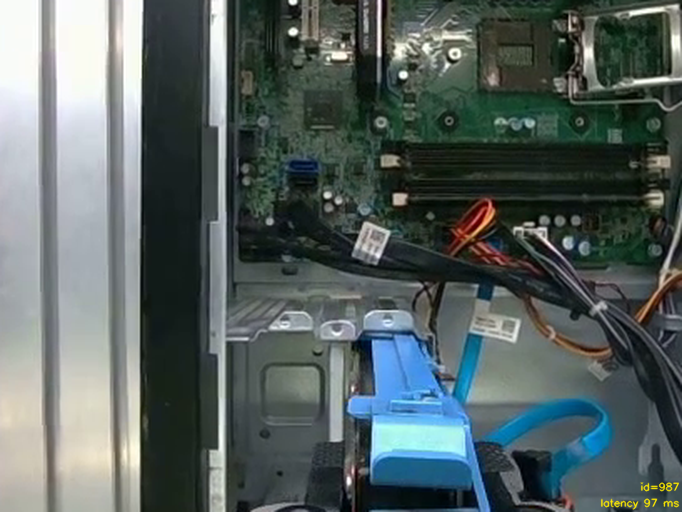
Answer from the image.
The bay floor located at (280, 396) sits 391 millimetres from the camera.
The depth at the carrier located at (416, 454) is 120 millimetres.
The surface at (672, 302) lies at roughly 352 millimetres from the camera.
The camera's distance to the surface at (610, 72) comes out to 367 millimetres.
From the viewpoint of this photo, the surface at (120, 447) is 398 millimetres away.
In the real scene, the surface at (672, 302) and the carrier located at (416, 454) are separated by 285 millimetres, point to point.
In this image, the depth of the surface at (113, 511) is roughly 399 millimetres.
